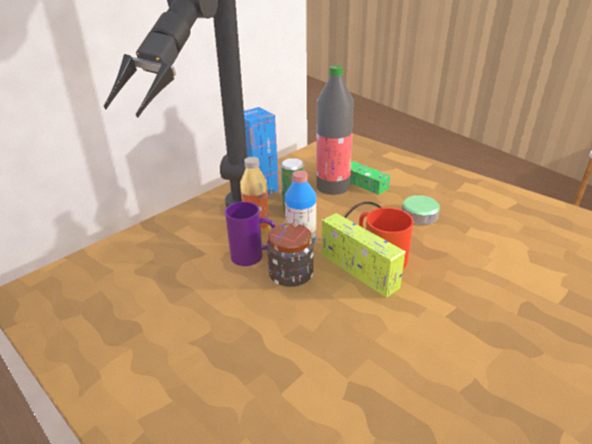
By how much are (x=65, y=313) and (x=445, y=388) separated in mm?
675

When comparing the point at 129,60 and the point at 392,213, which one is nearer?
the point at 129,60

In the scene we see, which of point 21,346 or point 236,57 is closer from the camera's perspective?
point 21,346

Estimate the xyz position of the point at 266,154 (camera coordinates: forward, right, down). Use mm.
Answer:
(1137, -73, -167)

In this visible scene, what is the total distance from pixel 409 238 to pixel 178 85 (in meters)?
0.745

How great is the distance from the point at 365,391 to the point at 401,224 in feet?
1.234

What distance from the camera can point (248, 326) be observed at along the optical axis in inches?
31.97

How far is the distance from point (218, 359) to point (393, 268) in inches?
13.63

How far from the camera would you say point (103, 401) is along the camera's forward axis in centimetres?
69.1

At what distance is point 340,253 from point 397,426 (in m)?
0.361

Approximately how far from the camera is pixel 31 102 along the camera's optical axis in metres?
0.991

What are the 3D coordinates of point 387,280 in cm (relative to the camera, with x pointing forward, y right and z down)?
(84.4, 16.9, 10.8)

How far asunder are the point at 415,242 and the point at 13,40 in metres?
0.925

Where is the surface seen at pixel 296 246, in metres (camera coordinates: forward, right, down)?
(0.844, 0.002, 0.046)

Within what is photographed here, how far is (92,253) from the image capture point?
39.40 inches

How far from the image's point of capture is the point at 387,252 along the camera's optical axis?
83.5 cm

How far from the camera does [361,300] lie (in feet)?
2.826

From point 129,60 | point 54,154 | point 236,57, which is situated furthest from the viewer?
point 54,154

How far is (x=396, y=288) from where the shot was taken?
0.879m

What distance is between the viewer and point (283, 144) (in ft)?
5.320

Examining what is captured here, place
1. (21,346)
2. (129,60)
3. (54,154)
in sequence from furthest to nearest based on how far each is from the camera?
1. (54,154)
2. (21,346)
3. (129,60)

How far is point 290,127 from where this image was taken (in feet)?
5.300
